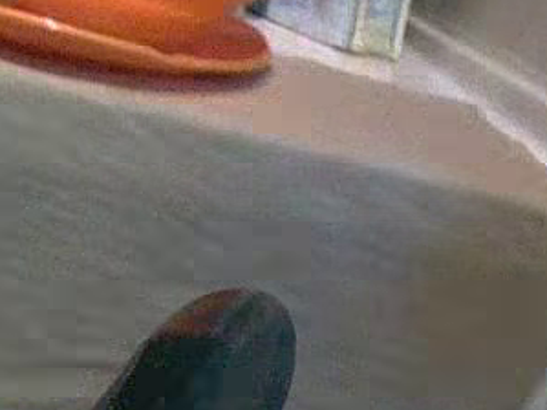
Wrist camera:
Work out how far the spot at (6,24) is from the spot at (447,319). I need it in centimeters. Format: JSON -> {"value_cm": 23.2}
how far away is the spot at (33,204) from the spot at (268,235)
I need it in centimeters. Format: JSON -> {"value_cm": 9.7}
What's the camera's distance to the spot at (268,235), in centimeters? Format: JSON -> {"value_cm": 33.3}
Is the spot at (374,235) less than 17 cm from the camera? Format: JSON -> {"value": false}
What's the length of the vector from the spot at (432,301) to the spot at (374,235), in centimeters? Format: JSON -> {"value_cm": 4.8}
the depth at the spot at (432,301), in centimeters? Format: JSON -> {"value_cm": 35.4}
